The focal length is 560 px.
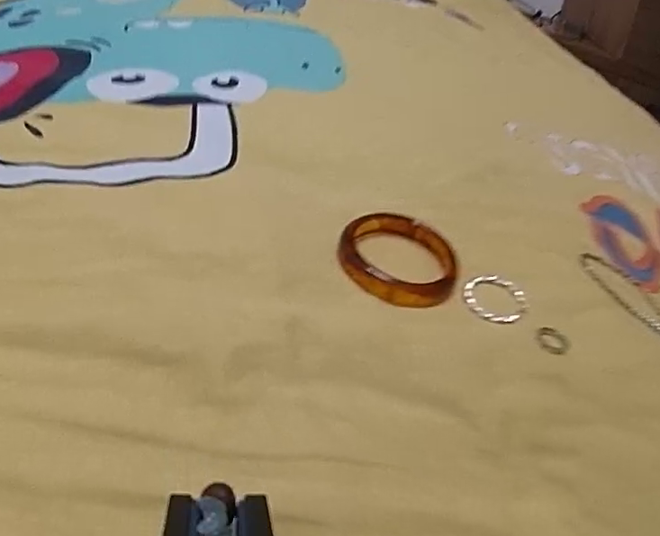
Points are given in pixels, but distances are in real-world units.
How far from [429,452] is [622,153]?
52.3 centimetres

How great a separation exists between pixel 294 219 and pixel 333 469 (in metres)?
0.173

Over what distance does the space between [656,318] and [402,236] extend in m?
0.205

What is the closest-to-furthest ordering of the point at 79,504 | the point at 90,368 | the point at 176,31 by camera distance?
the point at 79,504 < the point at 90,368 < the point at 176,31

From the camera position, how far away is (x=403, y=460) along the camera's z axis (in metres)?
0.243

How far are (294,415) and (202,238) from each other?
0.132 metres

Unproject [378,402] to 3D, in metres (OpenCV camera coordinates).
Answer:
(0.025, 0.064, 0.264)

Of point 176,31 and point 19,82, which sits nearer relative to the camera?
point 19,82

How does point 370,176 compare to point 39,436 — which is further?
point 370,176

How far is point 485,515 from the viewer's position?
0.748ft

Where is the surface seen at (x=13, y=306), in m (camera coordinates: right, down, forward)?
(-0.171, 0.016, 0.266)

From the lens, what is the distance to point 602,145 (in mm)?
600

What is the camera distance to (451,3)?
3.481 feet

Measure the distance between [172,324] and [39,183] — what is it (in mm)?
173

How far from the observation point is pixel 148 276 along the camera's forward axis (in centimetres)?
29.8

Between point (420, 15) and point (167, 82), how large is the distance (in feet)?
1.927

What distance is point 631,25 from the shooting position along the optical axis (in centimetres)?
148.4

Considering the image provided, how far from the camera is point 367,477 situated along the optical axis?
23.3cm

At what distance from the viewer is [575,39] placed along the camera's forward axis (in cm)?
162.8

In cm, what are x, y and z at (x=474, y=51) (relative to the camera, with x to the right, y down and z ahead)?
(22.9, -33.4, 78.7)

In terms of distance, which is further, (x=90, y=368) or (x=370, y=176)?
(x=370, y=176)

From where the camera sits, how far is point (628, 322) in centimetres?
34.9

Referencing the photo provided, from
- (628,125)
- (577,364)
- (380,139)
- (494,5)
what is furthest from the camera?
(494,5)
